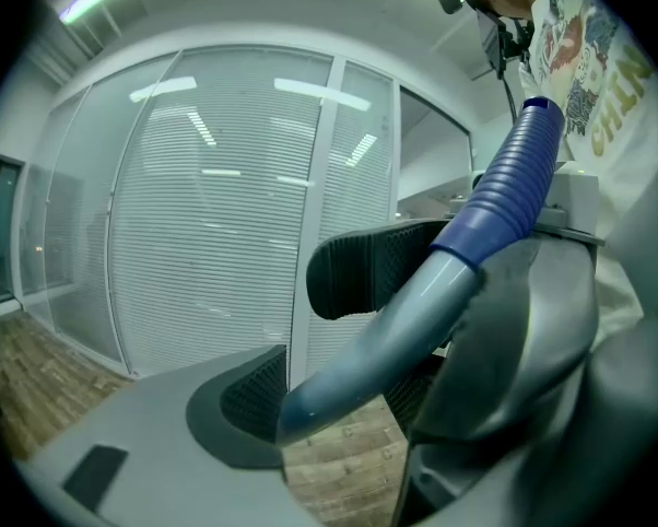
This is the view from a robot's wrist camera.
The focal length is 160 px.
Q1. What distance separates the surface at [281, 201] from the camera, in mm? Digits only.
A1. 796

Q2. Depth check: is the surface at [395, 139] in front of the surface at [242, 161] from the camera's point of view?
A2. no

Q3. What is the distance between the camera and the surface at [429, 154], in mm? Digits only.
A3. 2272

